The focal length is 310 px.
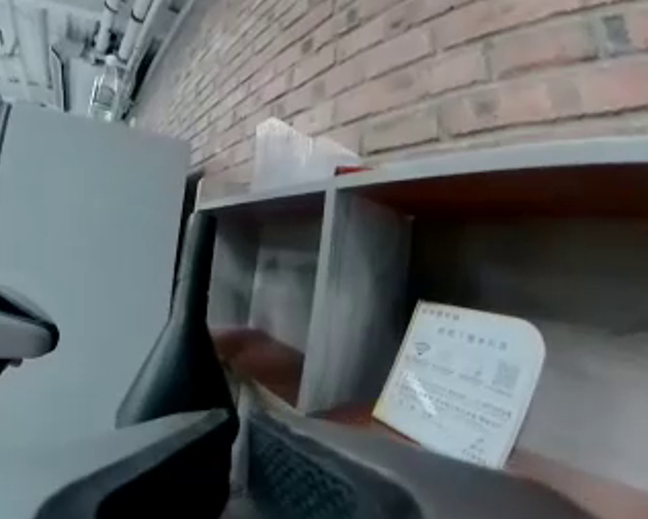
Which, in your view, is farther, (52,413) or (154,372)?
(52,413)

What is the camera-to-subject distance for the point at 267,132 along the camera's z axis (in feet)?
1.314

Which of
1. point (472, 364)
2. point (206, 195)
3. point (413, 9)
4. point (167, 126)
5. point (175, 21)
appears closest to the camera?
point (472, 364)

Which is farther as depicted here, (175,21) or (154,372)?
(175,21)

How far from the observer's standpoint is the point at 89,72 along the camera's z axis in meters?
1.840

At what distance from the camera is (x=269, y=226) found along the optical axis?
56.0 centimetres

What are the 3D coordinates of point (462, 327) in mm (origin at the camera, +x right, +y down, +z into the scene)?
(119, 56, 262)

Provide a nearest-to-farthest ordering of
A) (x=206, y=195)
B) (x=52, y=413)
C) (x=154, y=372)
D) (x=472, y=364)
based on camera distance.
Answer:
(x=472, y=364) → (x=154, y=372) → (x=206, y=195) → (x=52, y=413)

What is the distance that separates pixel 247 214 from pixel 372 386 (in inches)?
12.00

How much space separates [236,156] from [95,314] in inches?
21.50

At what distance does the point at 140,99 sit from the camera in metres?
2.159

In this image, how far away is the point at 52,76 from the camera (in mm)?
2175

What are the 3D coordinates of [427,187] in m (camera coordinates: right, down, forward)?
(0.078, -0.053, 0.233)

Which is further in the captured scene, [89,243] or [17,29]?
[17,29]

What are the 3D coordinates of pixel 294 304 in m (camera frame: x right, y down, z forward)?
(-0.046, 0.072, 0.494)

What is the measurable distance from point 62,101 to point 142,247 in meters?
3.130

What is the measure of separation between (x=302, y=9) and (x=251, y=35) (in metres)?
0.234

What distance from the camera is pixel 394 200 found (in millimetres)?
285

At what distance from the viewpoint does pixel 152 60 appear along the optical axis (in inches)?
78.75

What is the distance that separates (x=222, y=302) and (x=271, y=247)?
5.28 inches

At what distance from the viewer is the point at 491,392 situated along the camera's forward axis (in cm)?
22.2

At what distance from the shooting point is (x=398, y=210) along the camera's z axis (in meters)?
0.329

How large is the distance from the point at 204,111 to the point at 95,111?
36.7 cm
